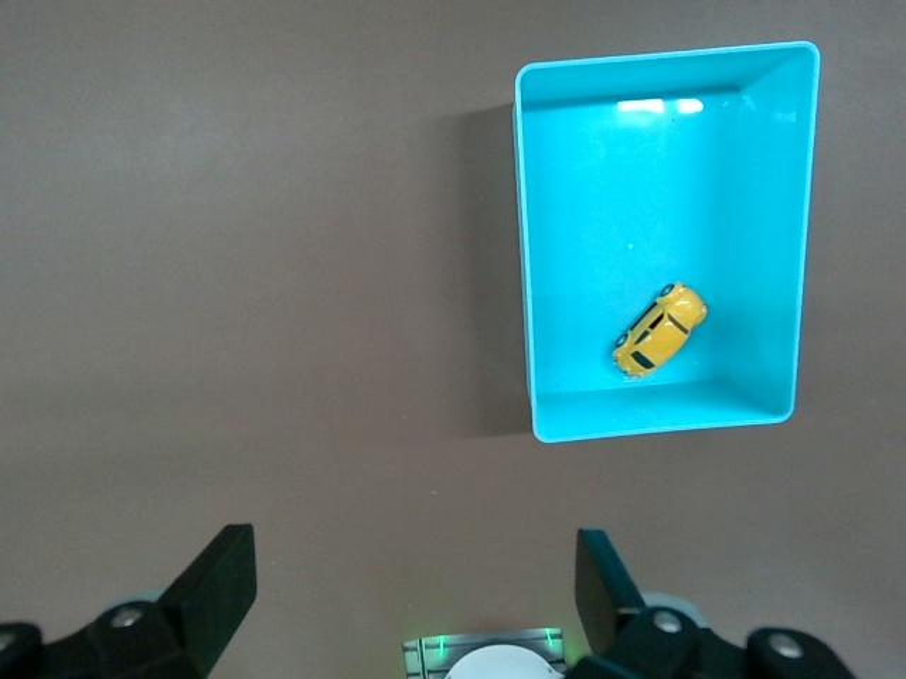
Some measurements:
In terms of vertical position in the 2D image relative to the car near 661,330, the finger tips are further down.
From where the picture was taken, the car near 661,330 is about 54.0 centimetres away.
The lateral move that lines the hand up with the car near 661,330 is 21.7 centimetres to the right.
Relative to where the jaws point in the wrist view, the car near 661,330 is 2.7 centimetres up.
